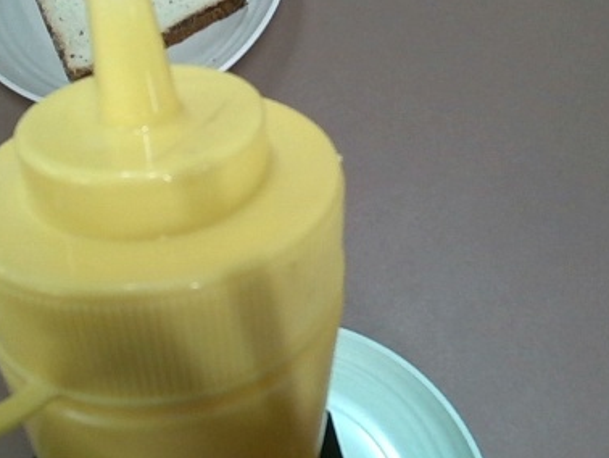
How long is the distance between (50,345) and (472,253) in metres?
0.287

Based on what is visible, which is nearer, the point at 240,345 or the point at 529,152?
the point at 240,345

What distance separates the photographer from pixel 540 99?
353 millimetres

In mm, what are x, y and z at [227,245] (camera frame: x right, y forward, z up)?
(-10, 81, -2)

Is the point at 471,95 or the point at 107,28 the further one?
the point at 471,95

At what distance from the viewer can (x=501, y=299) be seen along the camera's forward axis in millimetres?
336

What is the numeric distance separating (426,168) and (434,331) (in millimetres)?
87

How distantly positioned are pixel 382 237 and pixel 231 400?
0.256 m

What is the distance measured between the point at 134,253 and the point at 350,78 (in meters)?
0.292

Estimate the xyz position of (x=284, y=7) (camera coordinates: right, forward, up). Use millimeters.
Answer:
(-12, 358, 128)

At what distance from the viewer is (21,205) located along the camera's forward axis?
0.083m

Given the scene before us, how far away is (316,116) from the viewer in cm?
34.9

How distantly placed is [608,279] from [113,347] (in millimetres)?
317

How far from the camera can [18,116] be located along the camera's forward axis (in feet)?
1.130

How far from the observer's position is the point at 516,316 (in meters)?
0.334

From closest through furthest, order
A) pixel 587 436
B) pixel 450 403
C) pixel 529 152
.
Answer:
pixel 450 403 < pixel 587 436 < pixel 529 152

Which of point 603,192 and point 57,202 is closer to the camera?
point 57,202

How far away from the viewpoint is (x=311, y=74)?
35.3cm

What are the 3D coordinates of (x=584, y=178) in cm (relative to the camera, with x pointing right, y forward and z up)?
(14.8, 34.7, 2.7)

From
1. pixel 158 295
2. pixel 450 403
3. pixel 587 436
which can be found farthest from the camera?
pixel 587 436

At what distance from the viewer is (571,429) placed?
0.326 metres

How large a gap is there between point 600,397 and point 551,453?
0.124 feet

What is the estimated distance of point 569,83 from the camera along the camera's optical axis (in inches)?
13.99
